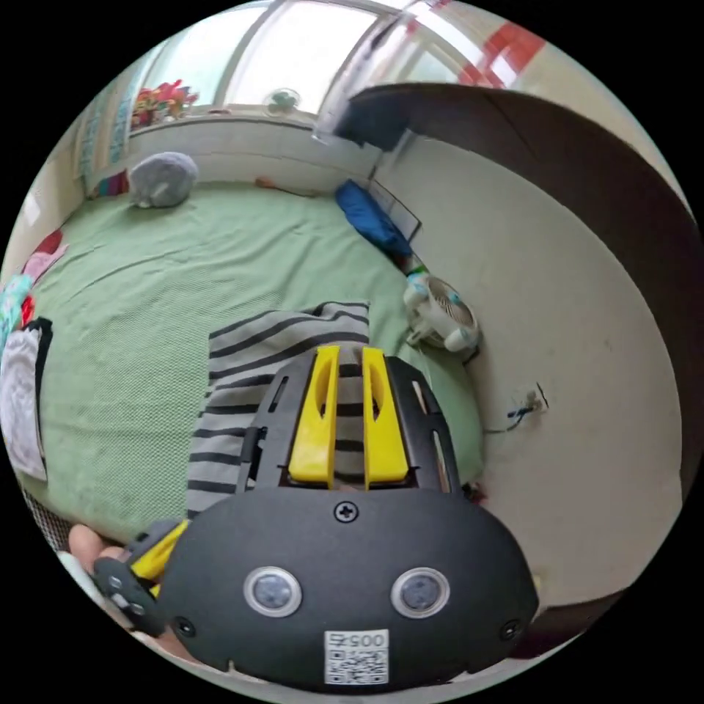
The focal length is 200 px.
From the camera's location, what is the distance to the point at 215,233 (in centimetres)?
55.8

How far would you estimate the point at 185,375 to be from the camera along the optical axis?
0.311 m

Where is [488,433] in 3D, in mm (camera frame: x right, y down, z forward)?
(473, 277, 603)

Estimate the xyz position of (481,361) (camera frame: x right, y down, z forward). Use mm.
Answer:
(448, 22, 642)

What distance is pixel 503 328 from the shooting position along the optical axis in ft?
1.849

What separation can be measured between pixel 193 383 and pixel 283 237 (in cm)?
59.3

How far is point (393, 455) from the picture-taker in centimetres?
6.5

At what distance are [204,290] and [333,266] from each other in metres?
0.410

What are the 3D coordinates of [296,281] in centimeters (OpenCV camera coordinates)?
(-16.8, -21.4, 55.4)

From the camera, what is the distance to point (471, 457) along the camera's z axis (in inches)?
18.28

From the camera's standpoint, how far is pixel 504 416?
1.829 feet

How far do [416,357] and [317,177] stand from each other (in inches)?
51.45

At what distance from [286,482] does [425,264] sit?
3.147ft

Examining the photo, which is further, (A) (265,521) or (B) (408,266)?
(B) (408,266)

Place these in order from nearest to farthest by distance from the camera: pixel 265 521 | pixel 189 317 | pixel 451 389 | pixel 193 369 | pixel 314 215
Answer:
pixel 265 521 → pixel 193 369 → pixel 189 317 → pixel 451 389 → pixel 314 215

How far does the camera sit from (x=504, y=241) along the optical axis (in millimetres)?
513

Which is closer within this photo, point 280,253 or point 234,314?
point 234,314

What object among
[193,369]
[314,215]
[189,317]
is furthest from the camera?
[314,215]

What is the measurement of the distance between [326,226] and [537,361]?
38.15 inches

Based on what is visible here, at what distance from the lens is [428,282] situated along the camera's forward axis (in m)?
0.555

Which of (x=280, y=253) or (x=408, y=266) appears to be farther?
(x=408, y=266)

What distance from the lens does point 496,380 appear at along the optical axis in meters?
0.589

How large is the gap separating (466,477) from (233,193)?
155.2 cm
